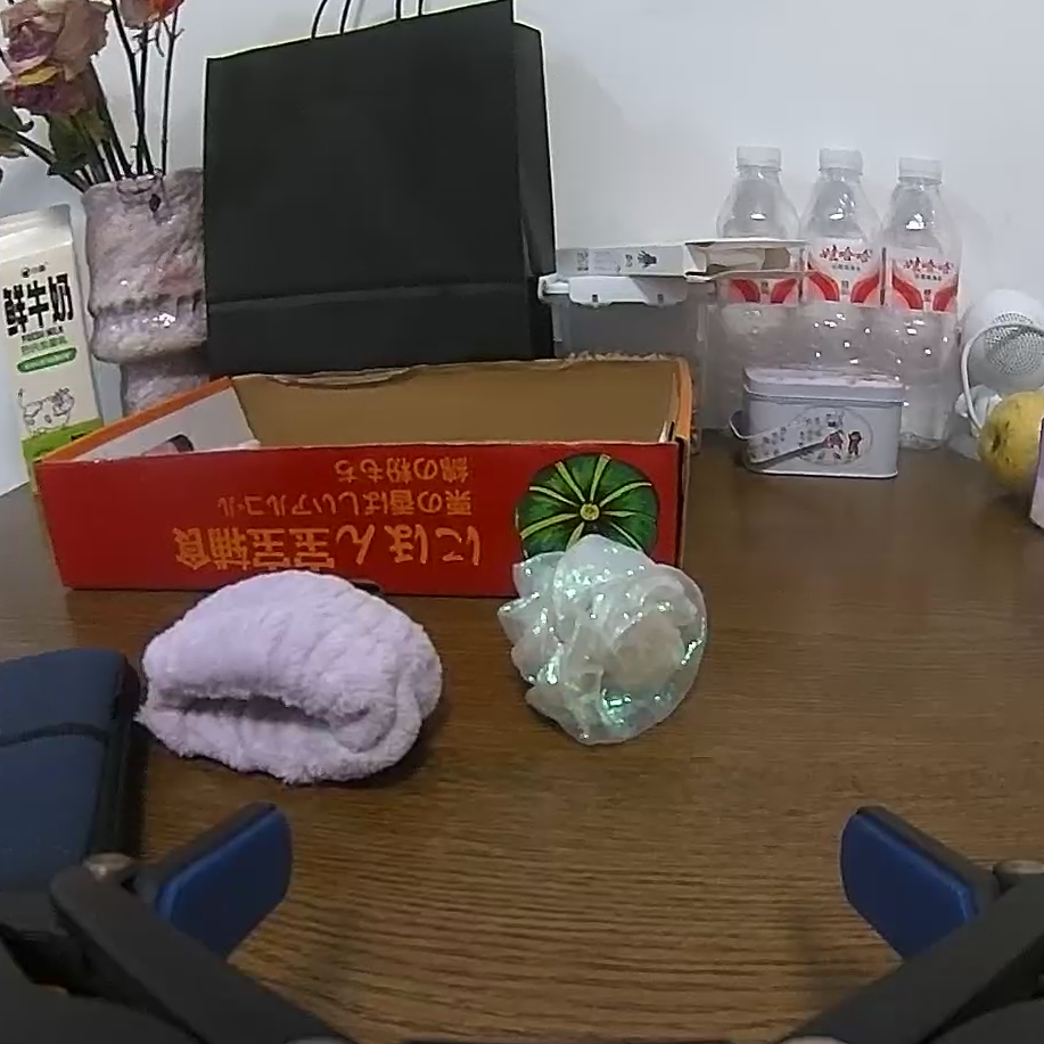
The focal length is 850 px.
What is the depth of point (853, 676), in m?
0.30
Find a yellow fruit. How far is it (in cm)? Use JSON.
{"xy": [1012, 430], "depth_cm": 46.5}
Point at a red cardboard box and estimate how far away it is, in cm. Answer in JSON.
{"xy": [405, 477], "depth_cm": 34.9}
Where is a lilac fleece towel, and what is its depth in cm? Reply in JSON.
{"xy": [297, 677], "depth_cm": 22.7}
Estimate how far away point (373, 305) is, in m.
0.56
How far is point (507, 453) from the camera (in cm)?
33.9
